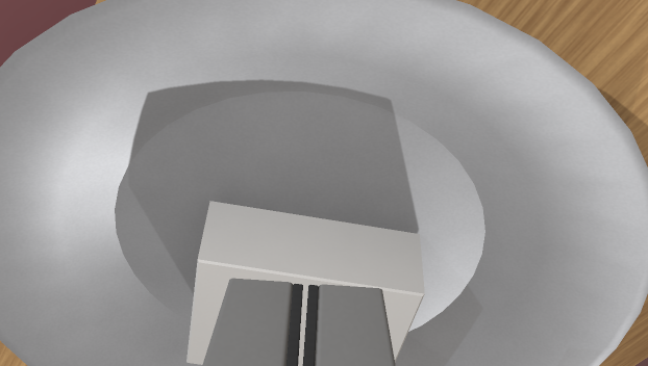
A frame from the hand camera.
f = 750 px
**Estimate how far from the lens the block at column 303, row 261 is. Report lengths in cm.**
19.5

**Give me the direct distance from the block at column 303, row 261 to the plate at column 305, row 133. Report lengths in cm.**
3.3

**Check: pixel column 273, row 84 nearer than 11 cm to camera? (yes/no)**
No.

